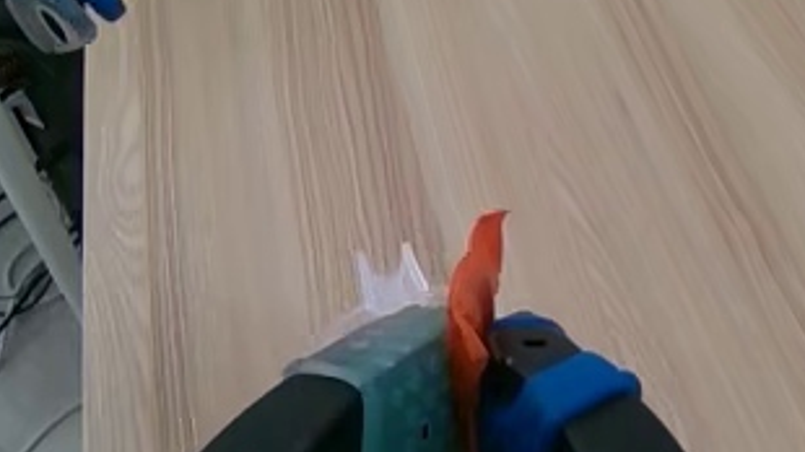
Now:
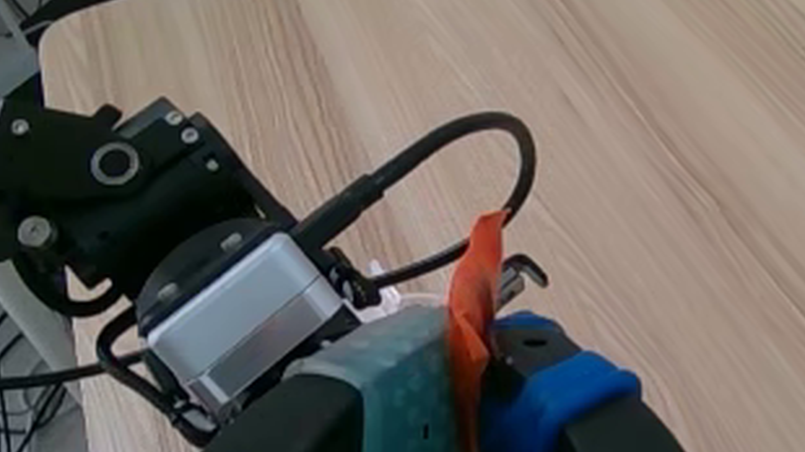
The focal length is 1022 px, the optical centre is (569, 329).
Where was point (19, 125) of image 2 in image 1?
moved
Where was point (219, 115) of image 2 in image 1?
[262, 49]
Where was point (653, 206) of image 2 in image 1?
[690, 227]
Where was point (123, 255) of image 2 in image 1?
moved
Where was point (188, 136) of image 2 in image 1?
moved
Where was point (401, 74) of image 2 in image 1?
[455, 39]
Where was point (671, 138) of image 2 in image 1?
[719, 159]
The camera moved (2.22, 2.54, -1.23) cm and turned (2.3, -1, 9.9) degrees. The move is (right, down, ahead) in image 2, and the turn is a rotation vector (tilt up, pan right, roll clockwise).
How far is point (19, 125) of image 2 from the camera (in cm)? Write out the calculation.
Match in image 1: it moved, so can't triangulate
Depth by eye ≈ 34.2 cm
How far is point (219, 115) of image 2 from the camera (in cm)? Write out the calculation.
Match in image 1: (262, 49)
Lens distortion: small
With the camera's turn undone = (262, 49) rotated by (-2.3, 1, -9.9) degrees = (245, 148)
Parallax in y = 148 - 115 = 33 px
Pixels from centre = 148 - 329 = -181 px
Depth = (focal length * move down - pixels from centre * move ahead) / parallax = (1022 * 2.54 - (-181) * (-1.23)) / 33 = (2595.88 - 222.63) / 33 = 2373.25 / 33 = 71.9 cm
